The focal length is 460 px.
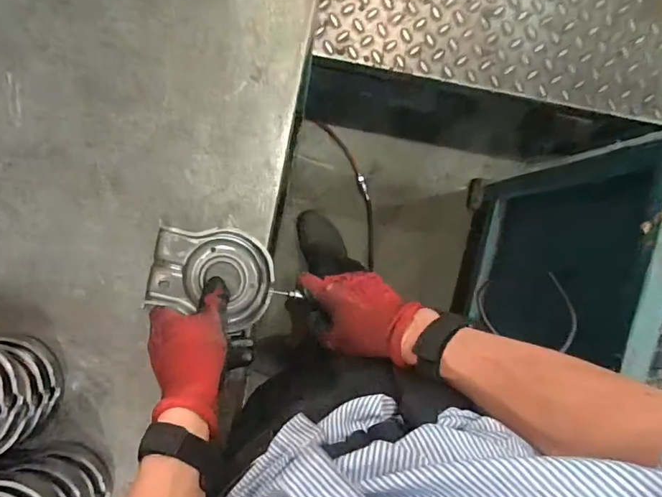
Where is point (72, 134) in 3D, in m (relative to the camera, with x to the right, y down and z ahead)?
(-0.262, -0.114, 0.454)

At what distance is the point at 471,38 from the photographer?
3.101 ft

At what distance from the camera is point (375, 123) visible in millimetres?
1218

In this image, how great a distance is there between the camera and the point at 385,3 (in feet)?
3.04

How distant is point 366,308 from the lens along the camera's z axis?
44.7 cm

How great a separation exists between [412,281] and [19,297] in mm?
965

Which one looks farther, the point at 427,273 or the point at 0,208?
the point at 427,273

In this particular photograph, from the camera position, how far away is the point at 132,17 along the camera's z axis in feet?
1.51

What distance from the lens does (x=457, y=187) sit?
4.052 ft

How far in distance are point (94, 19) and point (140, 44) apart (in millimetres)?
50

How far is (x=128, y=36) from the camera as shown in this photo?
460 millimetres

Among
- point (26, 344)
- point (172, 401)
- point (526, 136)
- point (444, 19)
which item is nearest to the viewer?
point (172, 401)

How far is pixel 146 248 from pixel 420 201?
88.4 centimetres

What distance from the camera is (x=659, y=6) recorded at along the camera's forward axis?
0.97 metres

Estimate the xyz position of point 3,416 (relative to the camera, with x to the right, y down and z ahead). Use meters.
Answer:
(-0.294, 0.150, 0.375)

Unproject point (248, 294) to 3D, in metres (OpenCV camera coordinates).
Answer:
(-0.086, 0.048, 0.463)

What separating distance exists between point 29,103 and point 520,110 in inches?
41.76

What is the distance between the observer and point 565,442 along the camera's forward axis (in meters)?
0.32

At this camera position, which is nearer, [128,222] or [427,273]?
[128,222]

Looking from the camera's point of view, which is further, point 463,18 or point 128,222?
point 463,18

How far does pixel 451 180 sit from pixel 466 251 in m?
0.19

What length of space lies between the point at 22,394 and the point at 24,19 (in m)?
0.37

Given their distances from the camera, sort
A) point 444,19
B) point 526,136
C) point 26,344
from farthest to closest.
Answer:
point 526,136, point 444,19, point 26,344
